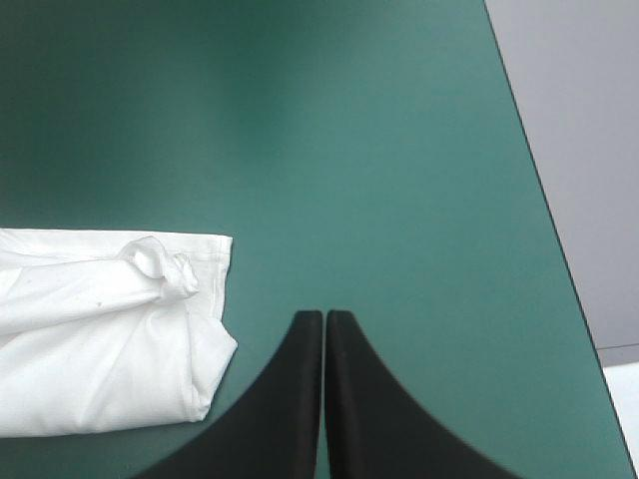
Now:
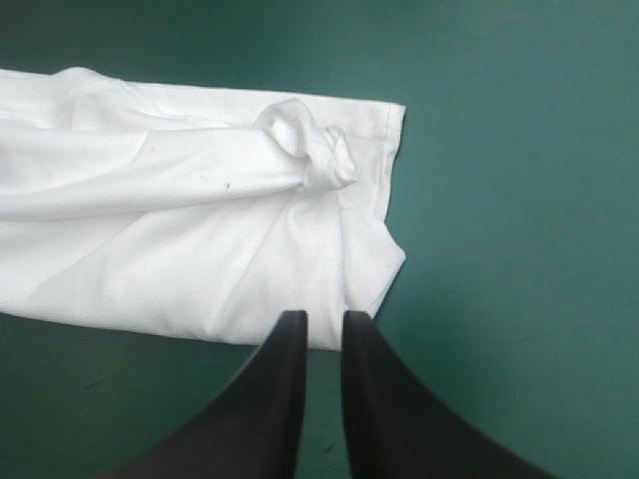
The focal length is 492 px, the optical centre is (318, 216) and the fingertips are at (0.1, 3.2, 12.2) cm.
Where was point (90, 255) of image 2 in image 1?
out of view
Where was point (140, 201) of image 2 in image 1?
[21, 322]
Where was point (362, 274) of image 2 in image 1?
[205, 360]
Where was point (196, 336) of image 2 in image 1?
[67, 430]
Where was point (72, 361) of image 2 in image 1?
out of view
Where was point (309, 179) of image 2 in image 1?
[164, 293]
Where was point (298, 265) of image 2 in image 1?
[155, 357]
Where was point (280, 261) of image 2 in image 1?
[140, 357]
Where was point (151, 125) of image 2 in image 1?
[25, 262]
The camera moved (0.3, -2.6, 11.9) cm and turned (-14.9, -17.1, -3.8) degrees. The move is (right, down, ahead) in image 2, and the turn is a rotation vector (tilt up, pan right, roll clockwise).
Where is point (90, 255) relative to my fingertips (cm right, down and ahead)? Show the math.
Match in image 1: out of view, so can't triangulate
Depth by eye ≈ 29.1 cm
Right of the camera ≈ -13.3 cm
Down from the camera ≈ 2.3 cm
Offset = (right, down, depth) - fingertips = (-13.3, 2.3, 29.1) - (0.1, 3.2, 12.2) = (-13.4, -0.9, 16.9) cm
If I closed now, would that point be between the fingertips? no
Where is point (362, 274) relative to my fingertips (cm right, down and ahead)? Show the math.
Match in image 1: (205, 360)
Lens distortion: small
Corrected for the turn = (205, 360) rotated by (14.9, 17.1, 3.8) degrees = (351, 223)
Shift in y = 223 - 274 = -51 px
Pixels from centre = 223 - 216 = 7 px
Depth = (focal length * move down - pixels from centre * move ahead) / shift = (492 * (-2.6) - 7 * 11.9) / (-51) = (-1279.2 - 83.3) / (-51) = -1362.5 / (-51) = 26.7 cm
Right of the camera = (x - centre x) * depth / focal length = (362 - 318) * 26.7 / 492 = 2.4 cm
Down from the camera = (y - centre y) * depth / focal length = (274 - 216) * 26.7 / 492 = 3.1 cm
Offset = (right, down, depth) - fingertips = (2.4, 3.1, 26.7) - (0.1, 3.2, 12.2) = (2.3, -0.1, 14.5) cm
If I closed now, would that point be between the fingertips? no
